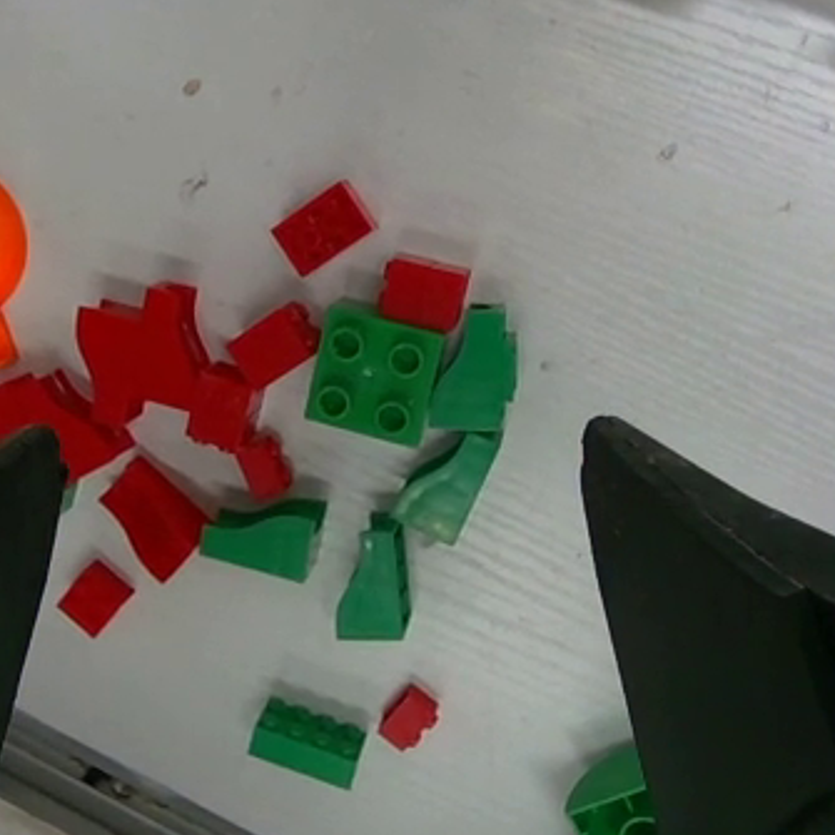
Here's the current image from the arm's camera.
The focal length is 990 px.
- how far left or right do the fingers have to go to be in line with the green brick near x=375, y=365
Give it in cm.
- Right: 1.1 centimeters
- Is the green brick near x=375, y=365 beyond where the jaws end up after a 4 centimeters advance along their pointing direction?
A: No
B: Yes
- B
